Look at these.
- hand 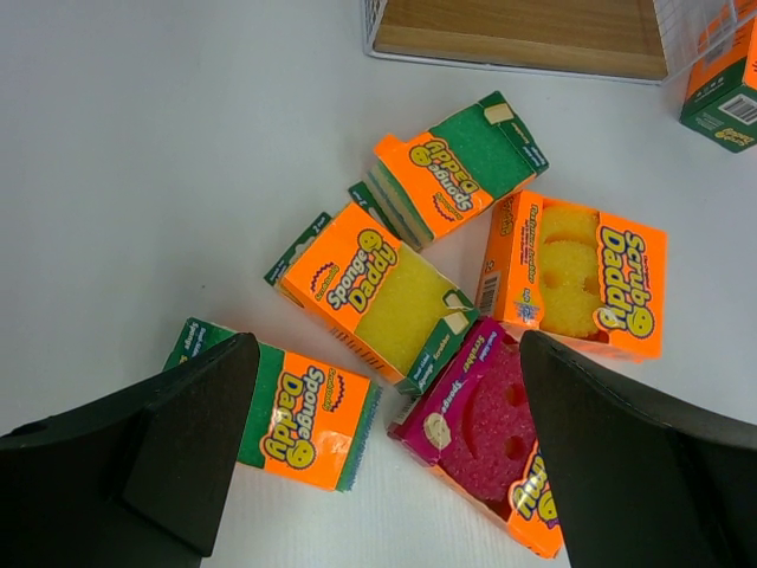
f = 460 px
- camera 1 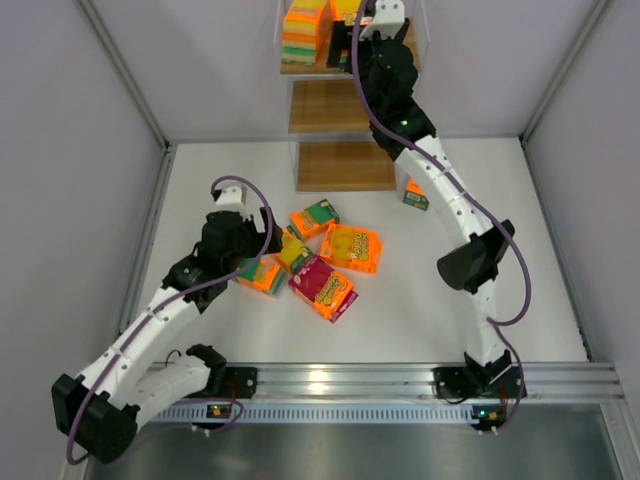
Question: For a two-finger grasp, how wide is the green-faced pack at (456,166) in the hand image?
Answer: approx. 6.9 cm

